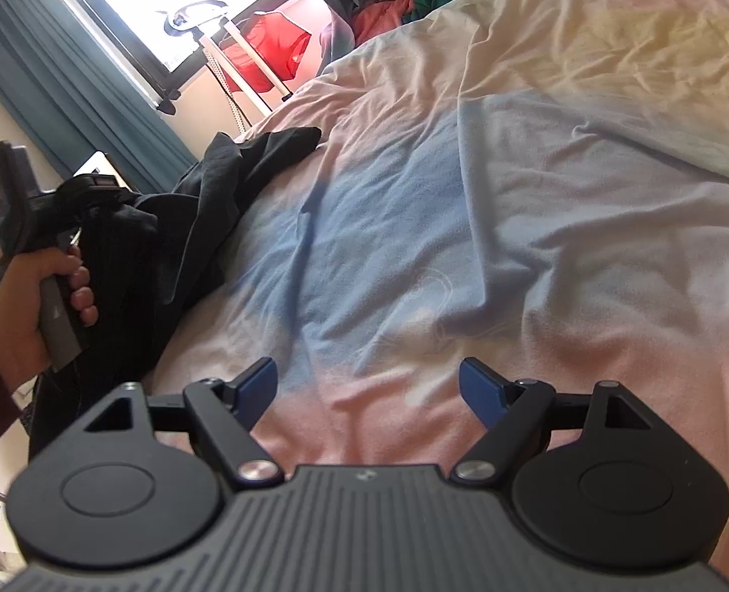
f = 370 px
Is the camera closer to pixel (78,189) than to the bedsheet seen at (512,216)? Nope.
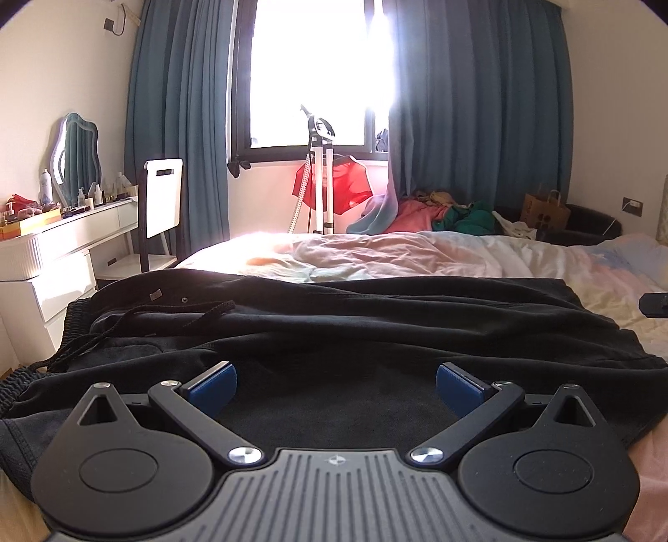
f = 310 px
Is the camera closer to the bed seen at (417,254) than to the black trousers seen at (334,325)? Nope.
